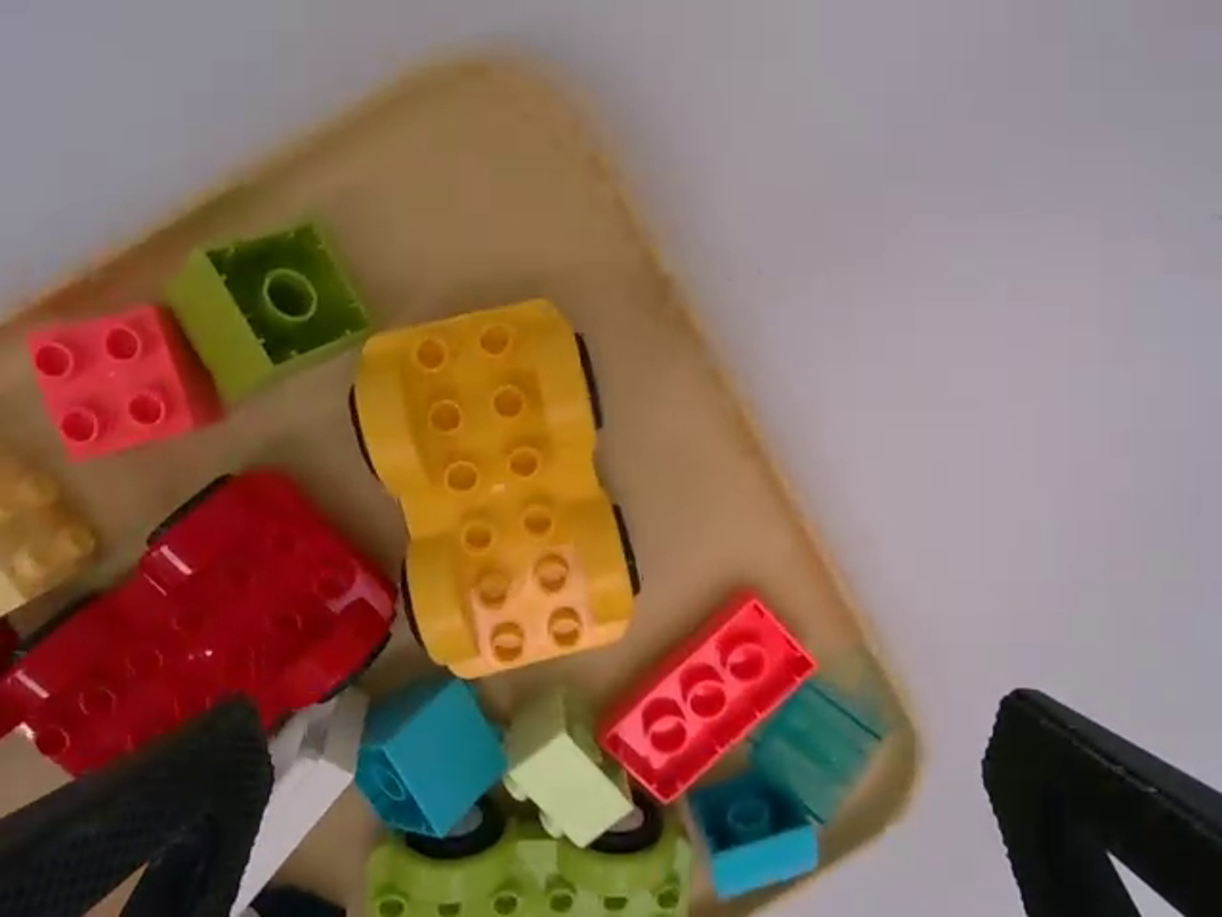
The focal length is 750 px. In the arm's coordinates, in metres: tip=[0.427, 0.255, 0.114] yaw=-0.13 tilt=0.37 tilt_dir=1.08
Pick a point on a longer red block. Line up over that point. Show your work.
Longer red block: at (707, 698)
Where the gripper would land: (579, 561)
Gap right in the image ≈ 0.041 m
Gap up in the image ≈ -0.052 m
Image right, in the arm's axes = (cos(yaw), sin(yaw)) = (cos(-0.13), sin(-0.13)) = (0.992, -0.130)
Image up, in the arm's axes = (-sin(yaw), cos(yaw)) = (0.130, 0.992)
Move = gap right × image right + gap up × image up = 0.041 × (0.992, -0.130) + (-0.052) × (0.130, 0.992) = (0.034, -0.057) m
New position = tip + move = (0.427, 0.255) + (0.034, -0.057) = (0.461, 0.198) m
Distance to move = √(0.034² + (-0.057)²) = 0.066 m
Already lined up (within 0.02 m)? 0.066 ≥ 0.02, so no
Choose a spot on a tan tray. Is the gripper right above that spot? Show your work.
Tan tray: at (478, 172)
Where the gripper would land: (579, 561)
Gap right in the image ≈ -0.024 m
Gap up in the image ≈ 0.102 m
Image right, in the arm's axes = (cos(yaw), sin(yaw)) = (cos(-0.13), sin(-0.13)) = (0.992, -0.130)
Image up, in the arm's axes = (-sin(yaw), cos(yaw)) = (0.130, 0.992)
Move = gap right × image right + gap up × image up = -0.024 × (0.992, -0.130) + 0.102 × (0.130, 0.992) = (-0.011, 0.104) m
New position = tip + move = (0.427, 0.255) + (-0.011, 0.104) = (0.416, 0.359) m
Distance to move = √((-0.011)² + 0.104²) = 0.105 m
Lined up (within 0.02 m)? 0.105 ≥ 0.02, so no
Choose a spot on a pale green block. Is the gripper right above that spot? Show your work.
Pale green block: at (568, 763)
Where the gripper would land: (579, 561)
Gap right in the image ≈ -0.003 m
Gap up in the image ≈ -0.060 m
Image right, in the arm's axes = (cos(yaw), sin(yaw)) = (cos(-0.13), sin(-0.13)) = (0.992, -0.130)
Image up, in the arm's axes = (-sin(yaw), cos(yaw)) = (0.130, 0.992)
Move = gap right × image right + gap up × image up = -0.003 × (0.992, -0.130) + (-0.060) × (0.130, 0.992) = (-0.011, -0.059) m
New position = tip + move = (0.427, 0.255) + (-0.011, -0.059) = (0.416, 0.196) m
Distance to move = √((-0.011)² + (-0.059)²) = 0.060 m
Lined up (within 0.02 m)? 0.060 ≥ 0.02, so no
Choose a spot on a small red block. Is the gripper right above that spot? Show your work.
Small red block: at (113, 394)
Where the gripper would land: (579, 561)
Gap right in the image ≈ -0.115 m
Gap up in the image ≈ 0.042 m
Image right, in the arm's axes = (cos(yaw), sin(yaw)) = (cos(-0.13), sin(-0.13)) = (0.992, -0.130)
Image up, in the arm's axes = (-sin(yaw), cos(yaw)) = (0.130, 0.992)
Move = gap right × image right + gap up × image up = -0.115 × (0.992, -0.130) + 0.042 × (0.130, 0.992) = (-0.109, 0.057) m
New position = tip + move = (0.427, 0.255) + (-0.109, 0.057) = (0.318, 0.312) m
Distance to move = √((-0.109)² + 0.057²) = 0.123 m
Lined up (within 0.02 m)? 0.123 ≥ 0.02, so no
